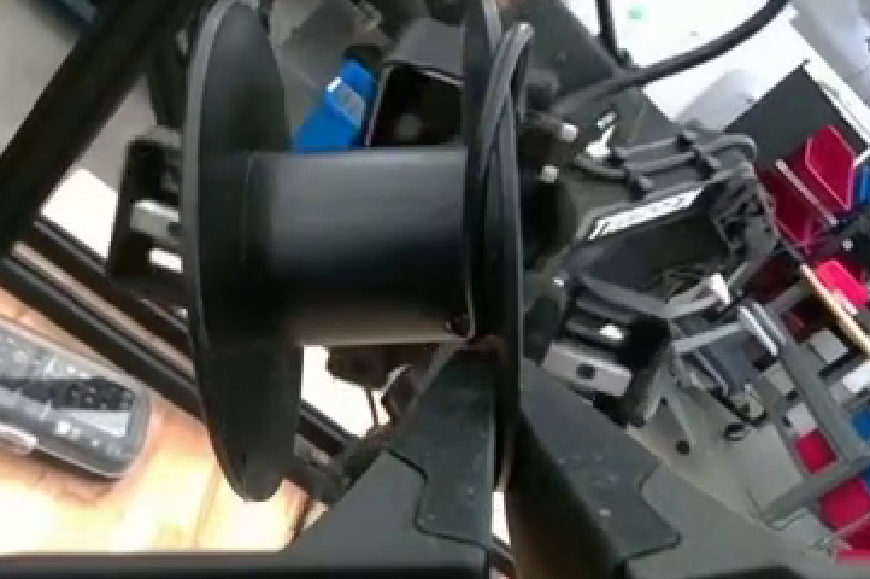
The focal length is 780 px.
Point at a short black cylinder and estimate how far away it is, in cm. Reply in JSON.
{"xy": [357, 249], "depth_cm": 11.7}
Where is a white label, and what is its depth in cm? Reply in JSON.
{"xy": [673, 203], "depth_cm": 47.6}
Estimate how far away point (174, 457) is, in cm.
56.6
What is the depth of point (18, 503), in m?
0.460
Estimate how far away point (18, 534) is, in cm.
44.8
